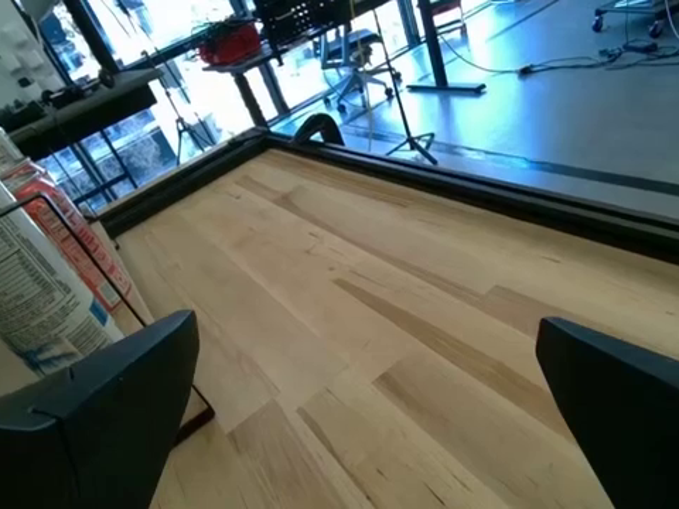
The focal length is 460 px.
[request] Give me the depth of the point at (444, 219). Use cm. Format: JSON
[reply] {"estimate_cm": 41.6}
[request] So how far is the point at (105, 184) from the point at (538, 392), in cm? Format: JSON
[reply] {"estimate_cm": 374.3}
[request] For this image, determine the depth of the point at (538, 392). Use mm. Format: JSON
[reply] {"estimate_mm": 249}
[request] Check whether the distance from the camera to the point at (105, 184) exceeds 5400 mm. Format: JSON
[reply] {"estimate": false}
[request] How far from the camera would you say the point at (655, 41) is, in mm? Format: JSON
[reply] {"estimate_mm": 2738}
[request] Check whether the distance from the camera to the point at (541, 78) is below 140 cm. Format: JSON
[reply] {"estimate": false}
